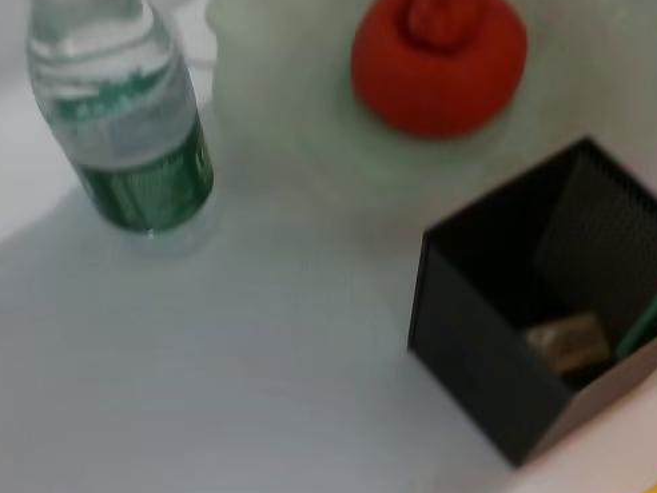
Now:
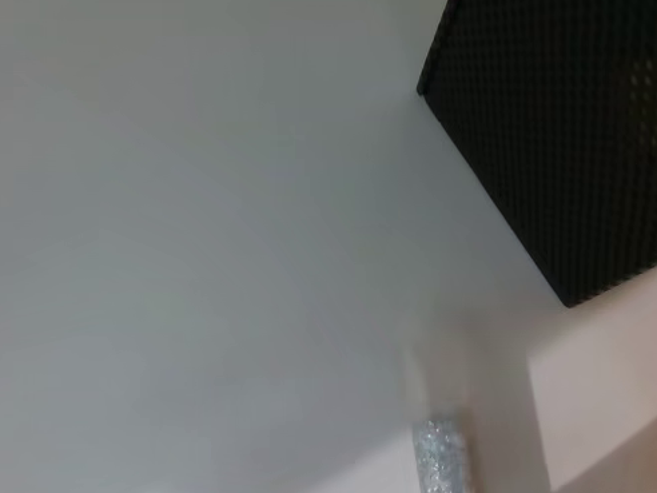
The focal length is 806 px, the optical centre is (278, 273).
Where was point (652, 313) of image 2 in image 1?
[568, 470]
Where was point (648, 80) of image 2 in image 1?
[505, 350]
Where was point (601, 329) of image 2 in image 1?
[537, 481]
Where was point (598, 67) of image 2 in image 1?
[487, 342]
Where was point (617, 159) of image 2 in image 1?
[507, 384]
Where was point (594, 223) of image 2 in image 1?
[510, 417]
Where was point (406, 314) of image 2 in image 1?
[418, 477]
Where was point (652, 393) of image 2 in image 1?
out of view
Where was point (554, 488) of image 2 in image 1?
out of view
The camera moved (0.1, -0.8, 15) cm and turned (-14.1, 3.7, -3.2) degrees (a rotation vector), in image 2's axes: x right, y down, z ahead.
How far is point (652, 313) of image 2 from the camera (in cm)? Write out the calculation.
Same point in image 1: (568, 470)
Lens distortion: small
Without the rotation = (568, 470) rotated by (14.1, -3.7, 3.2) degrees = (497, 280)
Disparity in x = 497 - 652 = -155 px
Pixels from centre = 497 - 278 = 219 px
Depth = (focal length * move right - pixels from centre * move ahead) / disparity = (806 * 0.1 - 219 * 15) / (-155) = (80.6 - 3285) / (-155) = -3204.4 / (-155) = 20.7 cm
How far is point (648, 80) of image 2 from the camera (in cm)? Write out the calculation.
Same point in image 1: (505, 350)
Lens distortion: small
Without the rotation = (505, 350) rotated by (14.1, -3.7, 3.2) degrees = (451, 162)
Disparity in x = 451 - 648 = -197 px
Pixels from centre = 451 - 278 = 173 px
Depth = (focal length * move right - pixels from centre * move ahead) / disparity = (806 * 0.1 - 173 * 15) / (-197) = (80.6 - 2595) / (-197) = -2514.4 / (-197) = 12.8 cm
